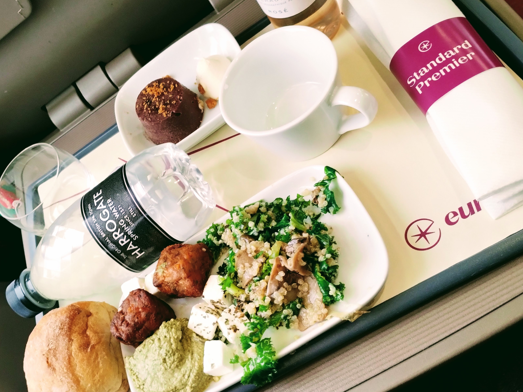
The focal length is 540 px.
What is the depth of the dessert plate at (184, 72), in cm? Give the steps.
Endpoints: (119, 132), (240, 48)
Real span ~ 11.7 cm
Apparent span = sqrt((240 - 119)**2 + (132 - 48)**2) = 147 px
Distance from the camera = focal length * real span / apparent span = 540 * 11.7 / 147 = 43.0 cm
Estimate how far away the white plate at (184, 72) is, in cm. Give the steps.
Endpoints: (120, 134), (240, 48)
Real span ~ 11.7 cm
Apparent span = sqrt((240 - 120)**2 + (134 - 48)**2) = 148 px
Distance from the camera = focal length * real span / apparent span = 540 * 11.7 / 148 = 42.7 cm
